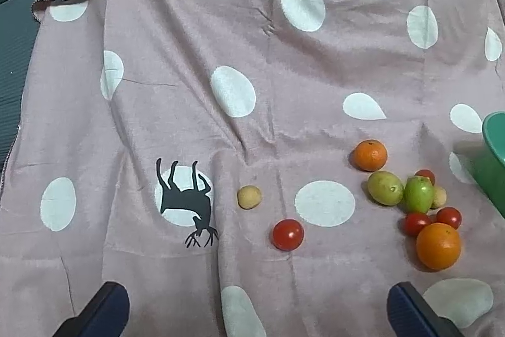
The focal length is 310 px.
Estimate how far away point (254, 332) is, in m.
0.221
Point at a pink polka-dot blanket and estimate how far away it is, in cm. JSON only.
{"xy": [261, 32], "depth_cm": 38.3}
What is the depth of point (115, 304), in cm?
9.5
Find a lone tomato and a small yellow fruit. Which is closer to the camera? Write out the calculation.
Lone tomato: pixel (287, 233), depth ≈ 29.1 cm
Small yellow fruit: pixel (248, 197), depth ≈ 33.6 cm
Comparison: 29.1 < 33.6
Closer: lone tomato
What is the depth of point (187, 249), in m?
0.314
